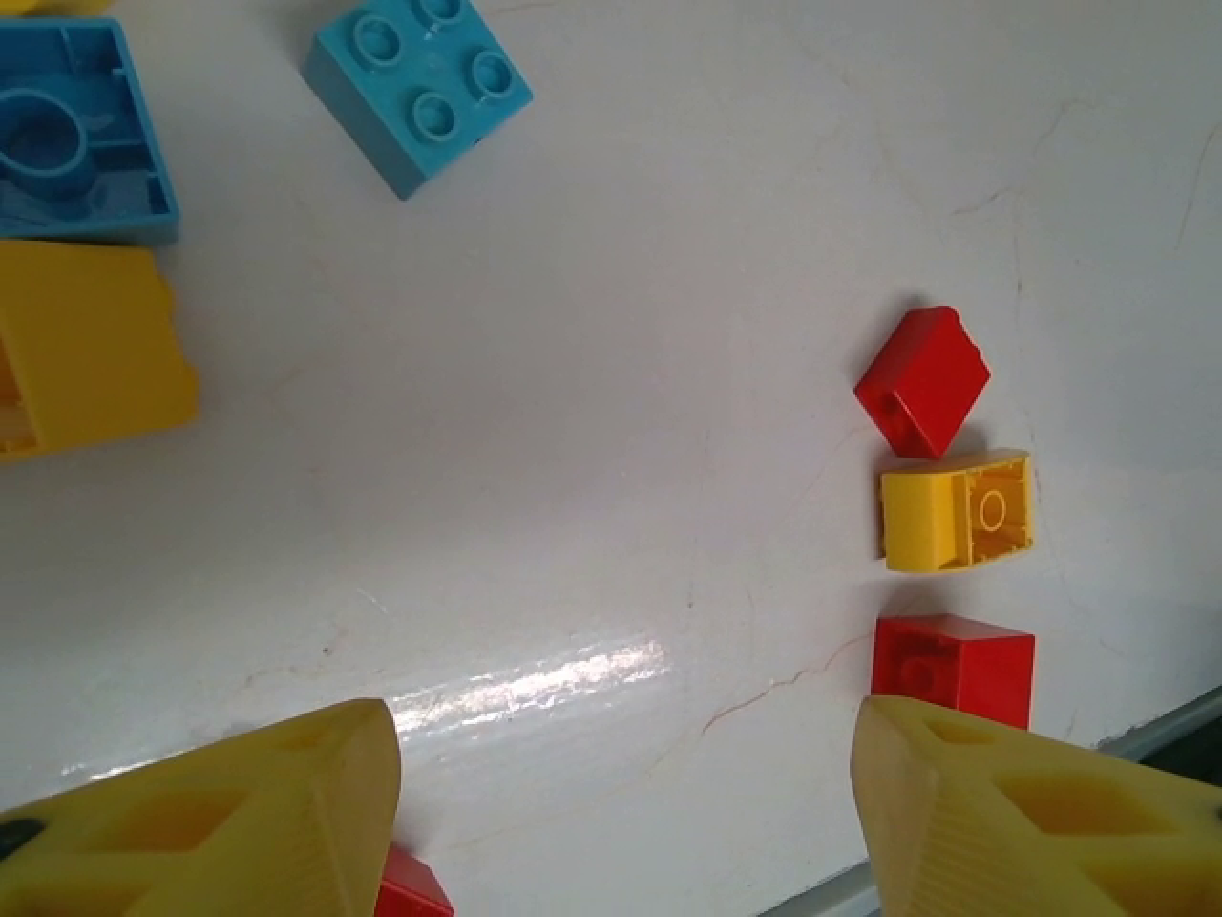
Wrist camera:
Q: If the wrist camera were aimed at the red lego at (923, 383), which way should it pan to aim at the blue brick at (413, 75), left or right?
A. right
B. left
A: B
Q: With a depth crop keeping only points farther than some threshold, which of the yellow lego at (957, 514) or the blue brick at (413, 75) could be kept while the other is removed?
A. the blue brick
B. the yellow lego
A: B
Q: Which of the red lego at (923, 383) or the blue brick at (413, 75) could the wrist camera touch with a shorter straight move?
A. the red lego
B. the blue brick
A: B
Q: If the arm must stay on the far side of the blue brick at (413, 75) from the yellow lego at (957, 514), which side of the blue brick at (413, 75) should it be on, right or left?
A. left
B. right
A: A
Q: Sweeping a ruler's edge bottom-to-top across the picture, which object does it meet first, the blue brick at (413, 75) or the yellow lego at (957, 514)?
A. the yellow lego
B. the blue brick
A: A
